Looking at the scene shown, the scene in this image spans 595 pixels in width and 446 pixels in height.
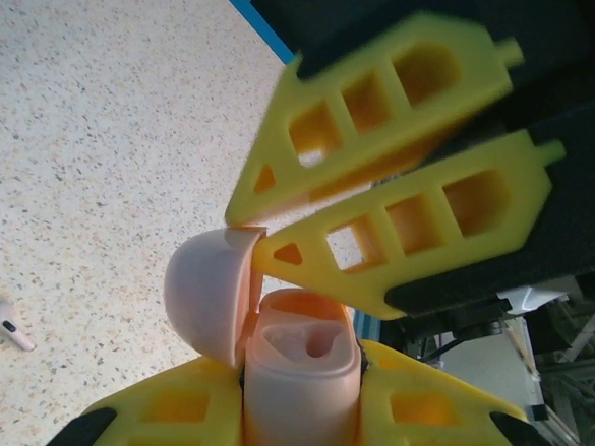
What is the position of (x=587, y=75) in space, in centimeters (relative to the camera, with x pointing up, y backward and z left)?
(2.5, -6.7, -4.9)

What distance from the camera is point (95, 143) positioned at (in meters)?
0.30

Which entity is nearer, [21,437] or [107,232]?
[21,437]

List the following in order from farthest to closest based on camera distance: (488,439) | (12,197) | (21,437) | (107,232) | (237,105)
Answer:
(237,105) → (107,232) → (12,197) → (21,437) → (488,439)

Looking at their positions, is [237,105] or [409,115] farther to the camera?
[237,105]

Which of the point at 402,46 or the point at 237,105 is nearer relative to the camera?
the point at 402,46

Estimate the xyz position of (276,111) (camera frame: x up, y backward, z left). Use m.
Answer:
(0.023, -0.080, 0.004)

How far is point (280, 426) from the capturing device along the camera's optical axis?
6.7 cm

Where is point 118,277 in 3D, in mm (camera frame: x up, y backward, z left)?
(-39, -277, 126)

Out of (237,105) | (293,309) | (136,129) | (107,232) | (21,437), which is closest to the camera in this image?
(293,309)

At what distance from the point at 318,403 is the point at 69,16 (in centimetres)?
39.3

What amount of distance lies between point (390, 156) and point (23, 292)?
24.3 centimetres

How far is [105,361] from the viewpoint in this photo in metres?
0.25

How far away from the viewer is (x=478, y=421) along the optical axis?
0.214ft

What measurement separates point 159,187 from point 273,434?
0.30 m

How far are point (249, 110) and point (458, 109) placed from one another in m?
0.43

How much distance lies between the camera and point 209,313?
0.229ft

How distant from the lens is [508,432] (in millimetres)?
62

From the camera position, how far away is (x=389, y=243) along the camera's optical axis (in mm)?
74

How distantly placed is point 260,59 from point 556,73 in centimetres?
52.0

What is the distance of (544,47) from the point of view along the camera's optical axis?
6.6cm

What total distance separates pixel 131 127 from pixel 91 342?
0.18 m

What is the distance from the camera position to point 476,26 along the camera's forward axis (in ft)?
0.22
